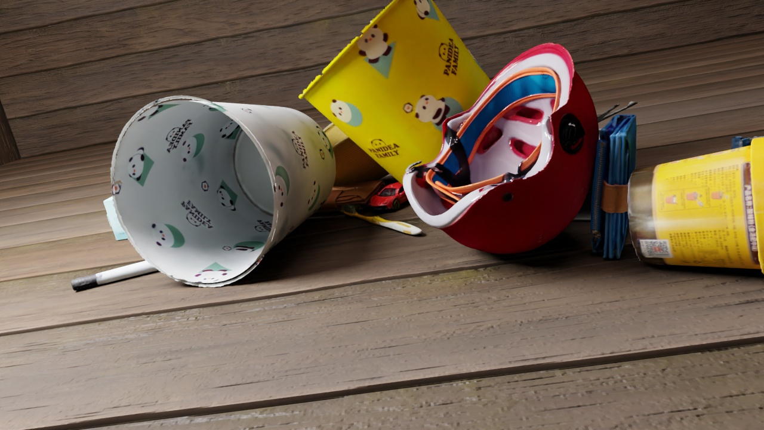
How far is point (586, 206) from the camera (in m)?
0.655
